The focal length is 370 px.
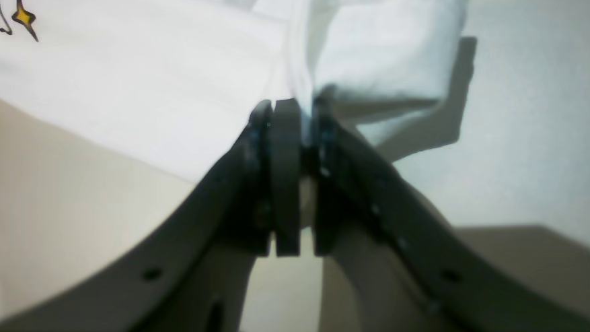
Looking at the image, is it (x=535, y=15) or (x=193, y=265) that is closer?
(x=193, y=265)

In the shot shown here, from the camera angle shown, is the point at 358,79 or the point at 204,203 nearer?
the point at 204,203

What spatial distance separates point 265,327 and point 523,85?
164 mm

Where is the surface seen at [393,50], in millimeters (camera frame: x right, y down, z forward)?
(34, -40, 122)

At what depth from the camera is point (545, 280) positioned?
0.134m

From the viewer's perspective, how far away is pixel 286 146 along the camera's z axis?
0.100 meters

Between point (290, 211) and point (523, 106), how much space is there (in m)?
0.108

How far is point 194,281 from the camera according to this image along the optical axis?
0.213 feet

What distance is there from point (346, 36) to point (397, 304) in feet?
0.298

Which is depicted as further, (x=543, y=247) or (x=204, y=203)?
(x=543, y=247)

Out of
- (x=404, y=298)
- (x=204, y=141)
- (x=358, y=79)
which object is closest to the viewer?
(x=404, y=298)

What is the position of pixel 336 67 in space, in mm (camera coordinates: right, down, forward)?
(14, -33, 123)

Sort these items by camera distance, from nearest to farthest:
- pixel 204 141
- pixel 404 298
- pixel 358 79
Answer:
pixel 404 298, pixel 358 79, pixel 204 141

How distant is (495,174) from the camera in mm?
145

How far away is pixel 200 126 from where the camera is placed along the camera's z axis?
18.1cm

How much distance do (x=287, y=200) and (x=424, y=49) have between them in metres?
0.070

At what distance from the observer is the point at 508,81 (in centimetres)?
14.4

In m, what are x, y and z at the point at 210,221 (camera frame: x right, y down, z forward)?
(-0.016, 0.011, 0.075)

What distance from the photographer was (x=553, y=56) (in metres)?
0.137

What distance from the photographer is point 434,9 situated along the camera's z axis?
0.394ft

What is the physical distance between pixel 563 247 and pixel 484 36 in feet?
0.295

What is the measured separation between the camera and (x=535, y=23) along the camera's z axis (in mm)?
140

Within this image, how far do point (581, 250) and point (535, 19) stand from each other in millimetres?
92
